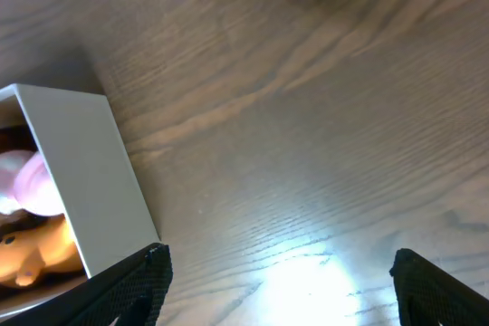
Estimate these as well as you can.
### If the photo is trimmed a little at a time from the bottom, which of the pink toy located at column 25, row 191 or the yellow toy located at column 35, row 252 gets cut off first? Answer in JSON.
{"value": "the yellow toy"}

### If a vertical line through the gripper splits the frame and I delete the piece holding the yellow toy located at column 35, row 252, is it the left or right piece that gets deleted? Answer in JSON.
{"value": "left"}

